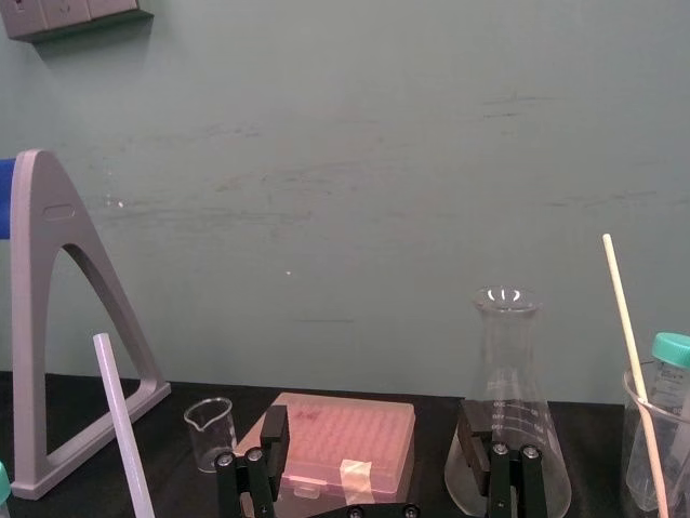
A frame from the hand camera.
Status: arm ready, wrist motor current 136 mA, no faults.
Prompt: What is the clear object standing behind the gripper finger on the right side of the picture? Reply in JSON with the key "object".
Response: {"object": "conical flask"}

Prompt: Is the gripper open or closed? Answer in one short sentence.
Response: The gripper is open.

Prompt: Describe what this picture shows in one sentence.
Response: A robot gripper's black fingers are in front of a dark bench holding lab items, including a clear flask, a small beaker, a pink plastic box and some thin rods, against a grey-green wall.

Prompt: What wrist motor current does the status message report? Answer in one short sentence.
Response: The wrist motor current is 136 mA.

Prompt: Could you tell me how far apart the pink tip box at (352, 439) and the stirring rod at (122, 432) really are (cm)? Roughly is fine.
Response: Roughly 16 cm.

